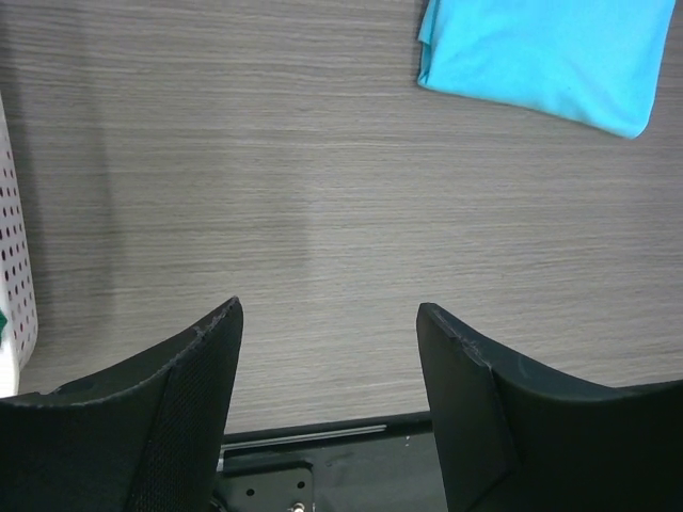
The distance between the lens and pixel (x=387, y=463) is 35.7 cm.
The estimated depth of pixel (x=95, y=480) from the camera is 6.0 cm.
Depth comparison of pixel (x=602, y=461) and pixel (x=402, y=335): the farther is pixel (x=402, y=335).
Between pixel (x=98, y=276) and pixel (x=404, y=457), the nearer to the camera turns out to be pixel (x=98, y=276).
